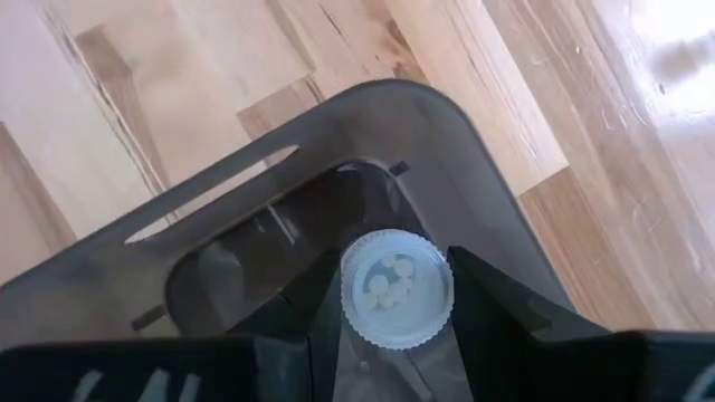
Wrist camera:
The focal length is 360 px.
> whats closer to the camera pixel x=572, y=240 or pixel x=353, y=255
pixel x=353, y=255
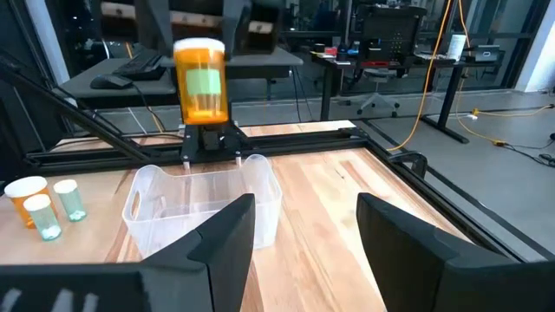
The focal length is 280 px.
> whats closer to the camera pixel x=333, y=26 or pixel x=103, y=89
pixel x=103, y=89
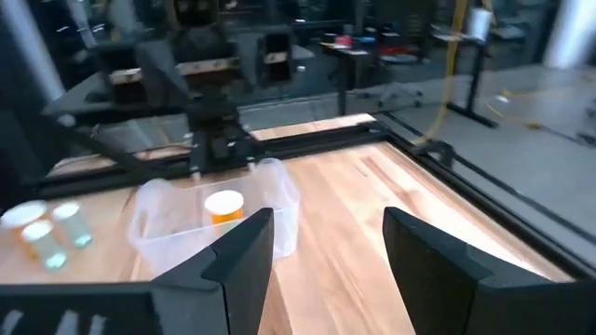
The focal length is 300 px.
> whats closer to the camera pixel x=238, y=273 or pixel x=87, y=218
pixel x=238, y=273
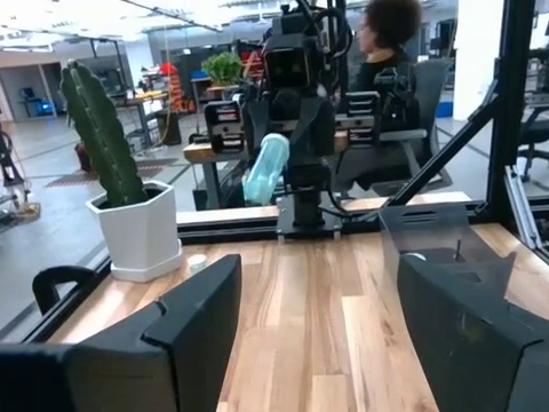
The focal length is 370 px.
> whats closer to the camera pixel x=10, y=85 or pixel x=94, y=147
pixel x=94, y=147
